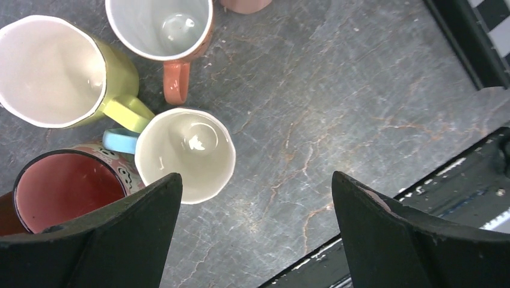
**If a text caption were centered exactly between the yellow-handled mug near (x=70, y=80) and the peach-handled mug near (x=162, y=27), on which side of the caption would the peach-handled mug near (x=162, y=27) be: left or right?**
Right

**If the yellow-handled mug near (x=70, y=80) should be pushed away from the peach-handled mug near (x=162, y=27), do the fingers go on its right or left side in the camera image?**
Right

